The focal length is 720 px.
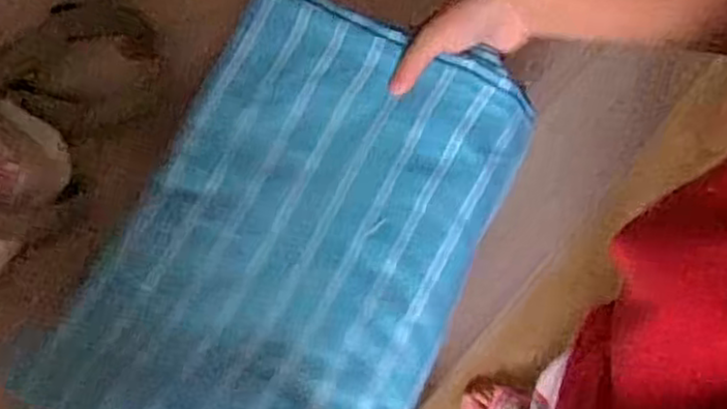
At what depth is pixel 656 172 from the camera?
2.391 ft

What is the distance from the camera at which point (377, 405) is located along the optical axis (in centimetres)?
50.0

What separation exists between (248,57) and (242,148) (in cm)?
7.3

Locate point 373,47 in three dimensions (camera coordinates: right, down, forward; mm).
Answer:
(7, -122, 572)

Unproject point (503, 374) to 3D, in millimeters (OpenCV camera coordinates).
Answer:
(263, 321, 1350)

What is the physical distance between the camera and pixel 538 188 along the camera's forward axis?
2.549 ft

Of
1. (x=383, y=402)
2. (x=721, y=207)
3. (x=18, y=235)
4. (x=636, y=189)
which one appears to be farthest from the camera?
(x=636, y=189)

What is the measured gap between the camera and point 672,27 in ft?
1.60

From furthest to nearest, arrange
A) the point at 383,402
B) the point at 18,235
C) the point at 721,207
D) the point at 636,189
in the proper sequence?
the point at 636,189 → the point at 18,235 → the point at 383,402 → the point at 721,207

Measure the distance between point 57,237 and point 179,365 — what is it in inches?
6.45

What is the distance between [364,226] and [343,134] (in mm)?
77

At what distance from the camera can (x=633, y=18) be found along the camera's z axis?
0.49 m

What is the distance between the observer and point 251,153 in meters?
0.58

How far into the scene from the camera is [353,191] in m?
0.56

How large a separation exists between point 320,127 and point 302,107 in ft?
0.07

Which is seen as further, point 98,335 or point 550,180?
point 550,180

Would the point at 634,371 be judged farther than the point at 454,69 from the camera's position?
No

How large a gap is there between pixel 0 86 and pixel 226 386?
352mm

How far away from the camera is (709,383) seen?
0.937ft

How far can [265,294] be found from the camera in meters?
0.54

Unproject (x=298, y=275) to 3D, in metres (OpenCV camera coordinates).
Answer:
(-0.050, 0.054, 0.547)

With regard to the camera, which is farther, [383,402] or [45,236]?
[45,236]

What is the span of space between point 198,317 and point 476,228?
0.22 meters
